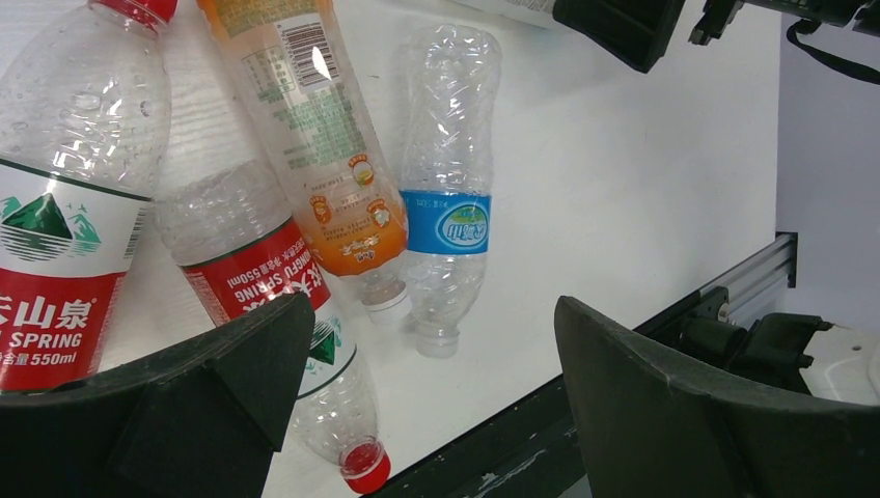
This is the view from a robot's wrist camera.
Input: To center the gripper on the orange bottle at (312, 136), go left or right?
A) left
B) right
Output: A) left
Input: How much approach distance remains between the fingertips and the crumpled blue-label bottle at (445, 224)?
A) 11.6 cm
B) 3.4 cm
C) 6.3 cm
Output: A) 11.6 cm
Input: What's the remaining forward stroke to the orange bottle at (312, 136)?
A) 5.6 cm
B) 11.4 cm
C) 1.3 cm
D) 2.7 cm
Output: B) 11.4 cm
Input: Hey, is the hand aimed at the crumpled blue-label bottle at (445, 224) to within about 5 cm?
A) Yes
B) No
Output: B) No
